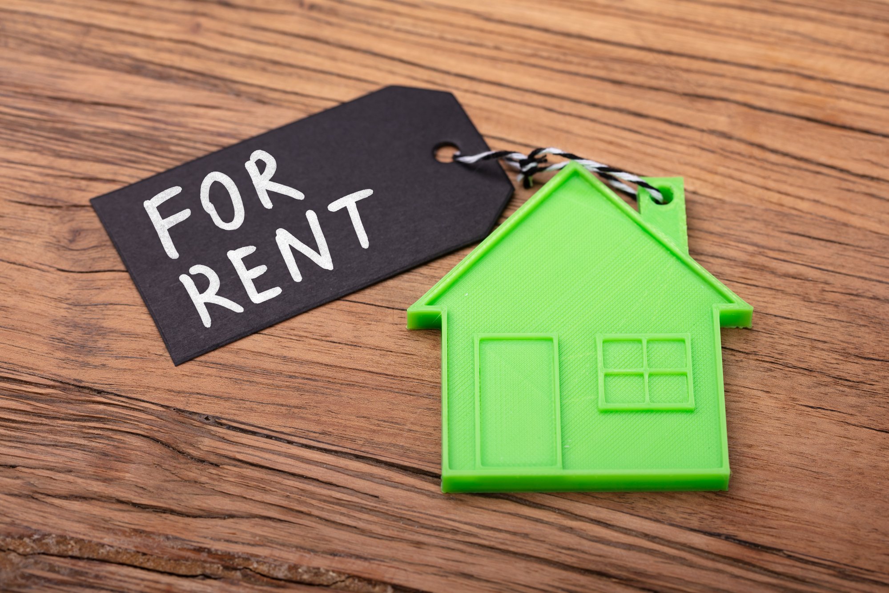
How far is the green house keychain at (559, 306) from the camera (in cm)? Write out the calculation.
Endpoints: (406, 317), (752, 317)
Actual size: about 5.1 cm
Apparent size = 752 - 406 = 346 px
Focal length: about 1540 px
Depth = focal length * actual size / apparent size = 1540 * 5.1 / 346 = 22.7 cm
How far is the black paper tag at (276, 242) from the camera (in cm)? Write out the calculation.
Endpoints: (133, 282), (482, 139)
Actual size: about 5.9 cm
Apparent size = sqrt((482 - 133)^2 + (282 - 139)^2) = 377 px
Depth = focal length * actual size / apparent size = 1540 * 5.9 / 377 = 24.1 cm
